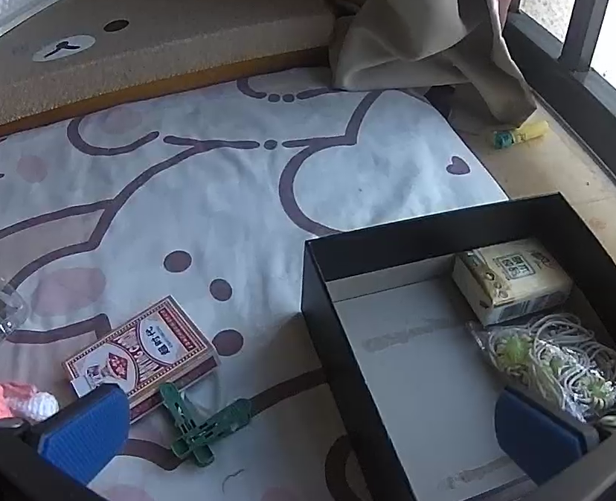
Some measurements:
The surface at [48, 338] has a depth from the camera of 36.2 centimeters.
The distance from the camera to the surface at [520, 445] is 11.8 centimeters.
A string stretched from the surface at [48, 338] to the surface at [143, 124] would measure 24.6 centimeters.
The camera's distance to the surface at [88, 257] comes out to 41.0 centimeters.
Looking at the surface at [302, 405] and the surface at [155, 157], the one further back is the surface at [155, 157].
